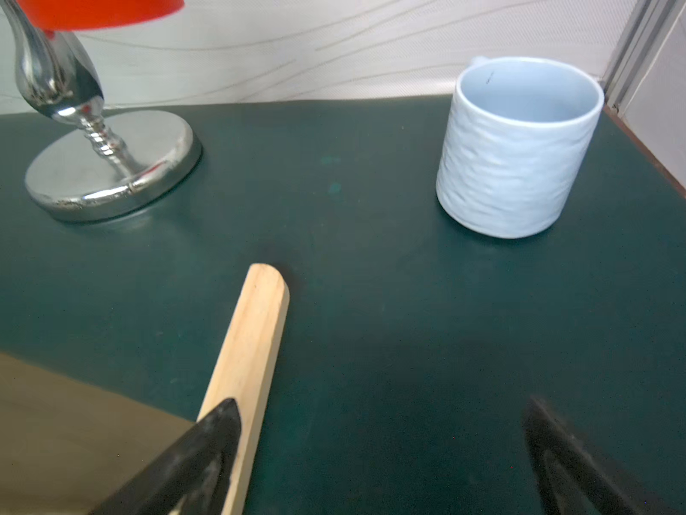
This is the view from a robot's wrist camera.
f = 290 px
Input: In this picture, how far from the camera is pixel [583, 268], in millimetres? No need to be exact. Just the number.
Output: 199
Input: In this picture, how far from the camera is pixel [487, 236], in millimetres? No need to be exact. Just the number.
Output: 230
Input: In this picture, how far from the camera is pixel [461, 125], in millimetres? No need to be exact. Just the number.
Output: 192
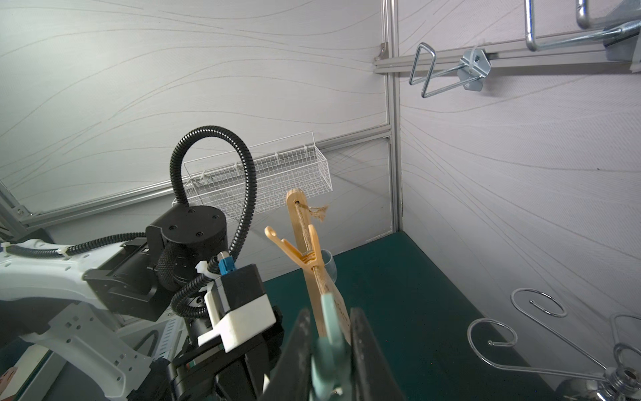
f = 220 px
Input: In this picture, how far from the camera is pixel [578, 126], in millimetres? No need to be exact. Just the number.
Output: 305
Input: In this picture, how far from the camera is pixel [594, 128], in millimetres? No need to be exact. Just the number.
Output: 291
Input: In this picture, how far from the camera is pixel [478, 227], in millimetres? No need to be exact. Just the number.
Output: 519
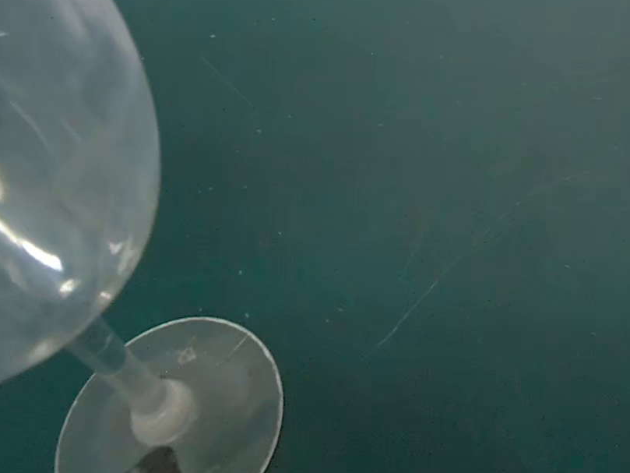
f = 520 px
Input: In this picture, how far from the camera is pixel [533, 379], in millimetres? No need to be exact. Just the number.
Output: 171
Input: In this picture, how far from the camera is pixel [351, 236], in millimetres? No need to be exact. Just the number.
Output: 216
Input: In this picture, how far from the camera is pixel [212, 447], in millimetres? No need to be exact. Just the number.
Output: 178
